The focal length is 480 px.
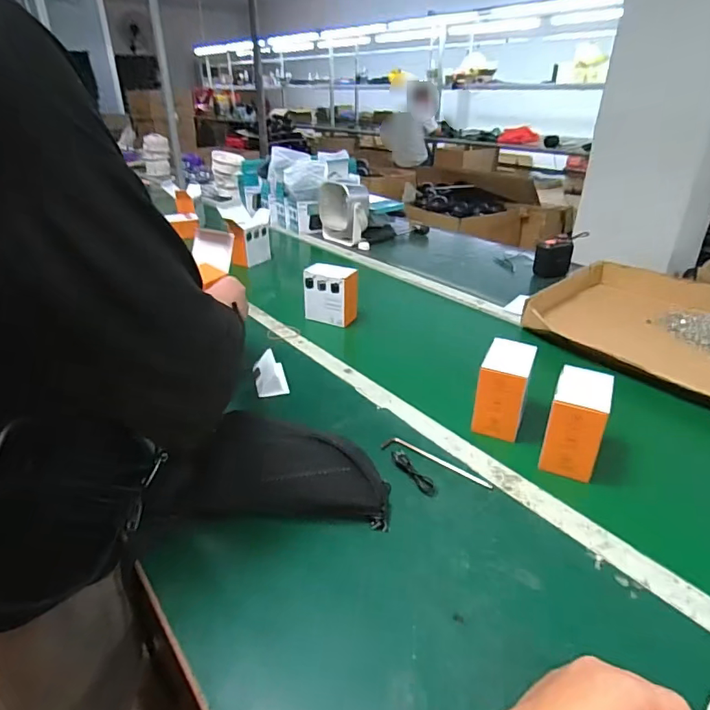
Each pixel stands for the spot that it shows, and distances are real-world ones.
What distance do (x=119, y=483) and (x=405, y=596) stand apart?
32.6cm

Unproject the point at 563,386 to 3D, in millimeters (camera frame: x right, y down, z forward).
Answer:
(273, 41, 633)

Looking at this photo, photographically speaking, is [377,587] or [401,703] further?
[377,587]

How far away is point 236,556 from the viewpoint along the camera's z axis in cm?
51.9

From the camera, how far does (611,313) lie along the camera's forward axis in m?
1.06

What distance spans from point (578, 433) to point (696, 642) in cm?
23.3

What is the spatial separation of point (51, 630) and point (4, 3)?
67.0cm

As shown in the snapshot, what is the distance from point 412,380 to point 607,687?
2.532 ft

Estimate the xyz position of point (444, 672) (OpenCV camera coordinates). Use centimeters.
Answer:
(7.9, 28.0, 42.6)

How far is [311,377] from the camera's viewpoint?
841 mm

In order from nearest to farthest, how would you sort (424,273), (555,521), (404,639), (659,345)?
(404,639), (555,521), (659,345), (424,273)

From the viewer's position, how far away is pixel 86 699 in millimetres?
654

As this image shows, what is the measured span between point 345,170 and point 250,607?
1.62 metres

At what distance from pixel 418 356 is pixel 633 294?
1.668 ft

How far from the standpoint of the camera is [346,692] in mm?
412

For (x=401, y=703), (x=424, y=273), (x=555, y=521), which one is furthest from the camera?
(x=424, y=273)

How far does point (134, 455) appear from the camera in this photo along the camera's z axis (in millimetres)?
536

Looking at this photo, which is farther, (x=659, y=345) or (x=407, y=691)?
(x=659, y=345)

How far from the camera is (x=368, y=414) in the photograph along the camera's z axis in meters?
0.75

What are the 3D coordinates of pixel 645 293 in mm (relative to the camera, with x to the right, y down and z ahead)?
(659, -140, 1098)

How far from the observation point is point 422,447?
26.92 inches

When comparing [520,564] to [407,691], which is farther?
[520,564]

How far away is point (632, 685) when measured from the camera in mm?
323
